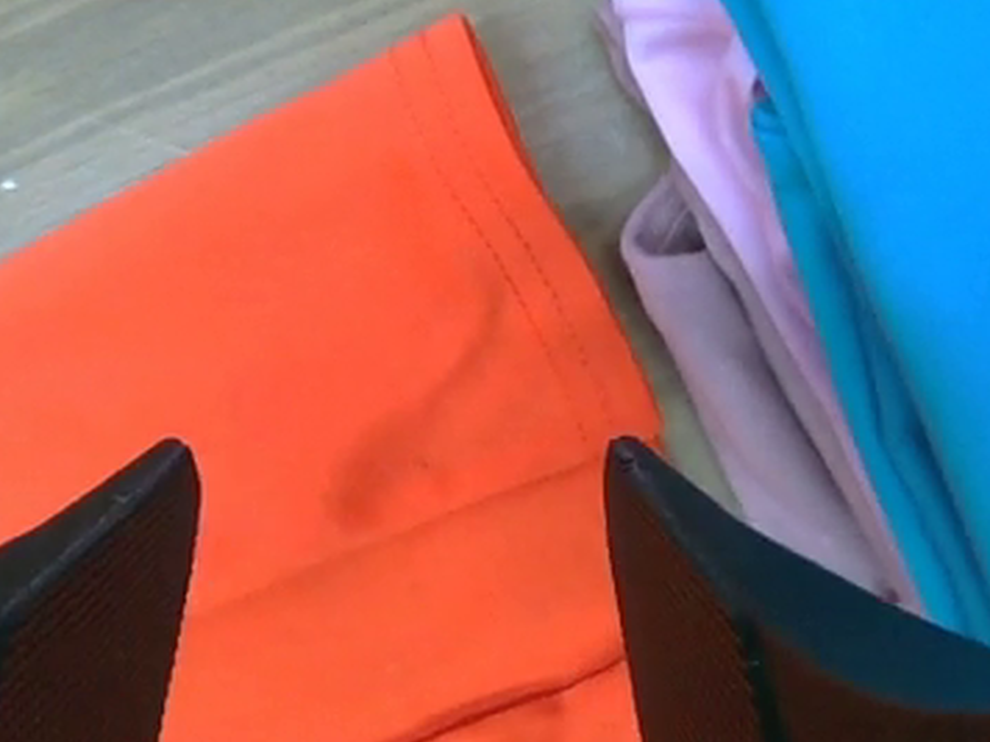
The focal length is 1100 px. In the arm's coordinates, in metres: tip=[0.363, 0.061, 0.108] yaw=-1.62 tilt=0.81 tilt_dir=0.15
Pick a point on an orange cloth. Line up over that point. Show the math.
Orange cloth: pixel (349, 298)
Going straight down, the gripper lands at: (493, 375)
Offset right in the image: about -0.034 m
Offset up in the image: about 0.016 m
Image right, in the arm's axes = (cos(yaw), sin(yaw)) = (cos(-1.62), sin(-1.62)) = (-0.049, -0.999)
Image up, in the arm's axes = (-sin(yaw), cos(yaw)) = (0.999, -0.049)
Move = offset right * image right + offset up * image up = -0.034 * (-0.049, -0.999) + 0.016 * (0.999, -0.049) = (0.018, 0.033) m
Target = tip + move = (0.363, 0.061) + (0.018, 0.033) = (0.381, 0.094) m
Length of the move = sqrt(0.018^2 + 0.033^2) = 0.038 m
Lined up before the move (within 0.02 m)? 0.038 >= 0.02, so no
